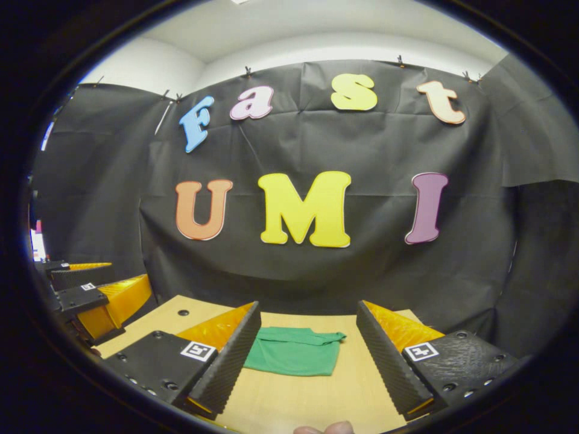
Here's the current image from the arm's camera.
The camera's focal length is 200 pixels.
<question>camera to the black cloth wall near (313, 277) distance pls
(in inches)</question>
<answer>Depth: 28.3 inches.</answer>
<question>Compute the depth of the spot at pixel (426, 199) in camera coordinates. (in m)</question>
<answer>It's about 0.581 meters away.</answer>
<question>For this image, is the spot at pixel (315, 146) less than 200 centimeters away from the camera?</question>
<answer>yes</answer>
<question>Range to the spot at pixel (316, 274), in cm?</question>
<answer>71.6 centimeters, roughly.</answer>
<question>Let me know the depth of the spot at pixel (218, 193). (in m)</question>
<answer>That's 0.817 meters.</answer>
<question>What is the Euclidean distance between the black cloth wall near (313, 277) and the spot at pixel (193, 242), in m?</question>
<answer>0.575 meters or so.</answer>
